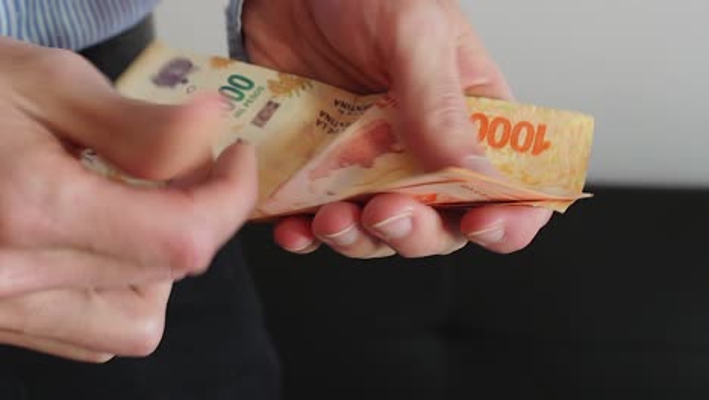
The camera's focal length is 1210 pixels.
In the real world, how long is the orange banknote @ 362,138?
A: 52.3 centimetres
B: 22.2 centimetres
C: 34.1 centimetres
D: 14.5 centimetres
D: 14.5 centimetres
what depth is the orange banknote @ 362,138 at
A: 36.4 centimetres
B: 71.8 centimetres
A: 36.4 centimetres
